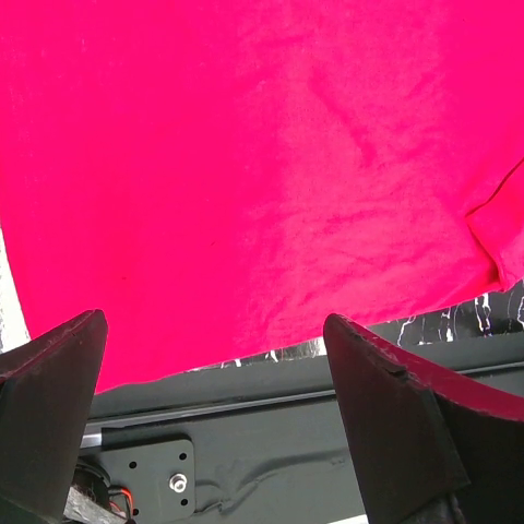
Moving straight along its axis, the tool tip reaches the level of the cloth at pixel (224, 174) after 20 cm.
